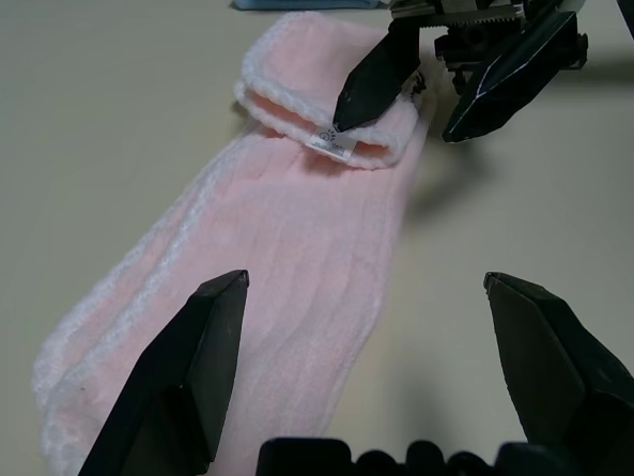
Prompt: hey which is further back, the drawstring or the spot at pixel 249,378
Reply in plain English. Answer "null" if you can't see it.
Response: null

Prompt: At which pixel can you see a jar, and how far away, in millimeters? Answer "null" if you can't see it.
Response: null

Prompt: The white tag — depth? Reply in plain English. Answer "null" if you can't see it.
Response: From the lens, the white tag is about 248 millimeters away.

